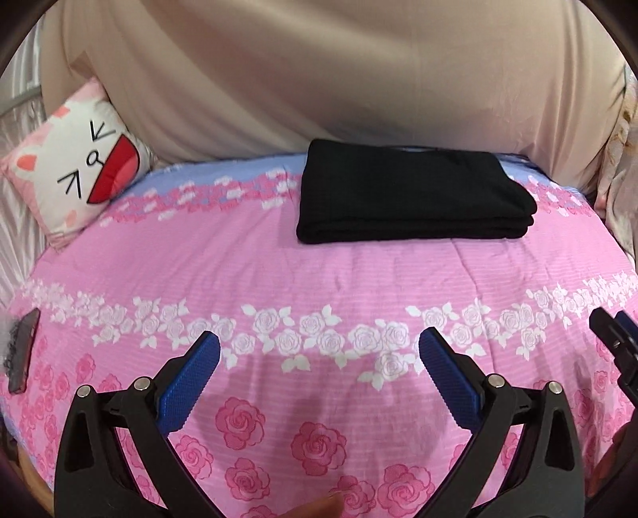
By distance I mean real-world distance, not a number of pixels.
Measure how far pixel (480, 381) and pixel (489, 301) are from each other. 0.152 meters
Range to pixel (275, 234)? 0.271 meters
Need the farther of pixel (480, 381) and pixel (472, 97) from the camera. Pixel (472, 97)
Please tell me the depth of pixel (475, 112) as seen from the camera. 0.319 meters
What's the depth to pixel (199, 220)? 0.309 meters
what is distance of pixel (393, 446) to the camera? 0.112 meters
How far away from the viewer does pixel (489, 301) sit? 0.180 meters
